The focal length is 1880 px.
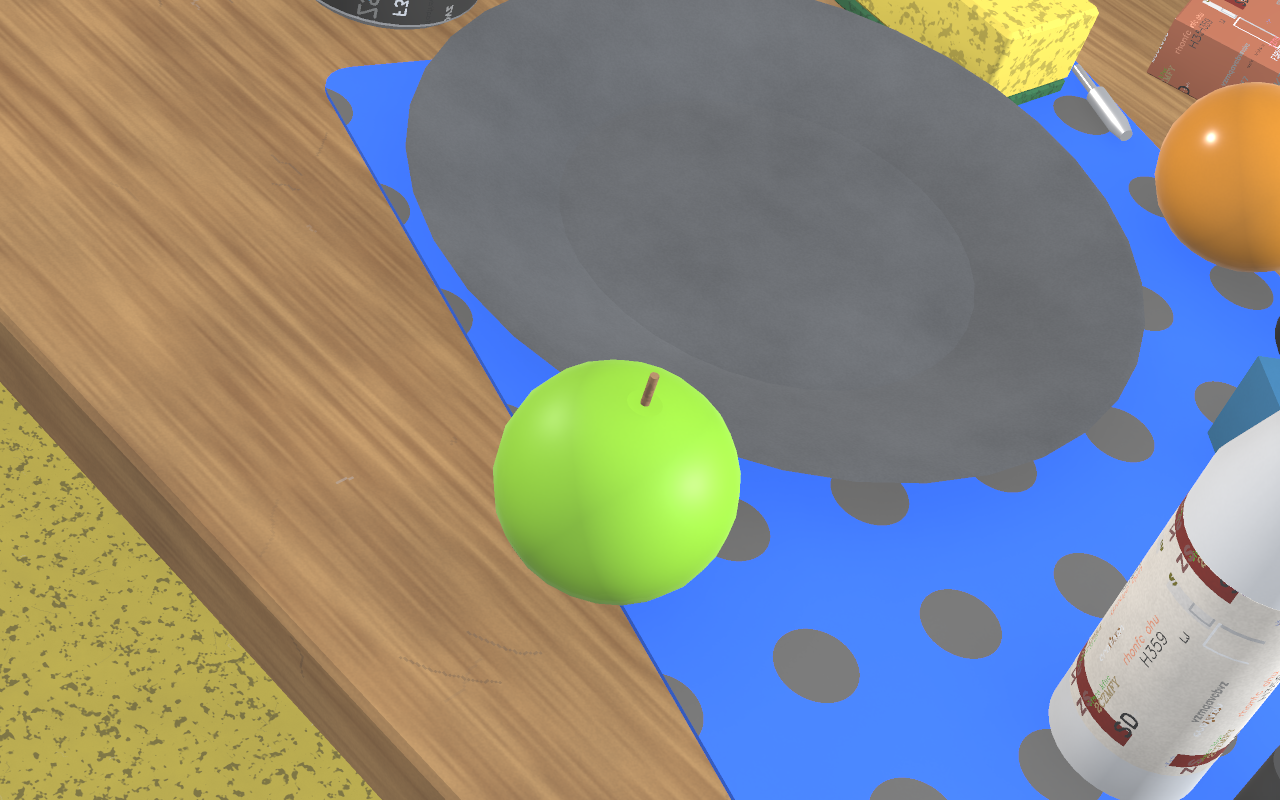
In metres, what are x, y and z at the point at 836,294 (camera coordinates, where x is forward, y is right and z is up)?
(0.630, 0.066, 0.035)

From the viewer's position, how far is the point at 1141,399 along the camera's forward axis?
0.638 meters

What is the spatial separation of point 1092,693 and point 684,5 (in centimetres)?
32.1

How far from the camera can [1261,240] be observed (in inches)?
26.32

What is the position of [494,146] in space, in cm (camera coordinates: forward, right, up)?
(62.7, -4.8, 8.4)

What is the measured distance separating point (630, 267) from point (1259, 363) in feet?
0.674

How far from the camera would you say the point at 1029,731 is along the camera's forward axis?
0.522 metres

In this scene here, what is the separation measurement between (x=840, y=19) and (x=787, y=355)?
0.592ft

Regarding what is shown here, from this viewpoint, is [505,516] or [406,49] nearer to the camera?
[505,516]

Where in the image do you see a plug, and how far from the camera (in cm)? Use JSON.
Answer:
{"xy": [1104, 106], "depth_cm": 75.1}

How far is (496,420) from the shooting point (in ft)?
1.828

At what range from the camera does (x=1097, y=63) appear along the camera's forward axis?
791 mm

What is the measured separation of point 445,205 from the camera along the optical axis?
0.588 metres

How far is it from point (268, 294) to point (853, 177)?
0.224m

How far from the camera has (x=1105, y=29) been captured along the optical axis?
813 millimetres

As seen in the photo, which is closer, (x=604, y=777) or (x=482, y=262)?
(x=604, y=777)

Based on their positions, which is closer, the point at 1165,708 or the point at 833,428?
the point at 1165,708

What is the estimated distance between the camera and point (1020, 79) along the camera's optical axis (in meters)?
0.733
